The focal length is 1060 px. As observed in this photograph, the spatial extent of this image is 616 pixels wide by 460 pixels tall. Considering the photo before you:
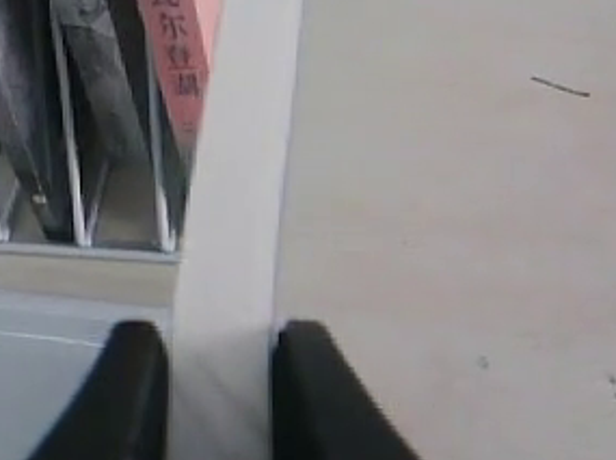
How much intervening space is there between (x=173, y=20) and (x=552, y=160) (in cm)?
17.5

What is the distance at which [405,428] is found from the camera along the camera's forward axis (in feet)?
1.171

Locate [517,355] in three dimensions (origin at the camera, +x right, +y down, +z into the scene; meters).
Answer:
(0.069, 0.041, 0.366)

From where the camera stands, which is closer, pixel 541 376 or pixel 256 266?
pixel 256 266

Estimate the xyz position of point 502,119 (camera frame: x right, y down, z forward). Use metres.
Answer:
(0.074, -0.042, 0.413)

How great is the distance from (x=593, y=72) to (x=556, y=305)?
102 millimetres

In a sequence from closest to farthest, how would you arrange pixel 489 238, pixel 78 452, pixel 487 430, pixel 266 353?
pixel 78 452 < pixel 266 353 < pixel 487 430 < pixel 489 238

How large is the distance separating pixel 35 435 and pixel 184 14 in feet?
0.530

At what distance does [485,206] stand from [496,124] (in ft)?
0.121

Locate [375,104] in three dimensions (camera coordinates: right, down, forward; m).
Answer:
(0.027, -0.050, 0.421)

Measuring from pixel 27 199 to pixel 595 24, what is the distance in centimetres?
23.6

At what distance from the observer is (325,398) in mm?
100

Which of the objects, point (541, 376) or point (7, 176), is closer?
point (541, 376)

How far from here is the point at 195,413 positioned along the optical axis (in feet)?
0.357

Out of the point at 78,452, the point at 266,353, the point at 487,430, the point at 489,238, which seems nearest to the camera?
the point at 78,452

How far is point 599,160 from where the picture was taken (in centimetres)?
40.1

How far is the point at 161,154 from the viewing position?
364 millimetres

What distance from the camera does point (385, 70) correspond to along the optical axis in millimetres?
429

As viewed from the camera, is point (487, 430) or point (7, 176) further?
point (7, 176)

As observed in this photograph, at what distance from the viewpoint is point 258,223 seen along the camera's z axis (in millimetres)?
117

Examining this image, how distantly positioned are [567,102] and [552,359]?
0.105 metres

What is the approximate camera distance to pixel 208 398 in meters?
0.110

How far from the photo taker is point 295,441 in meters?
0.098
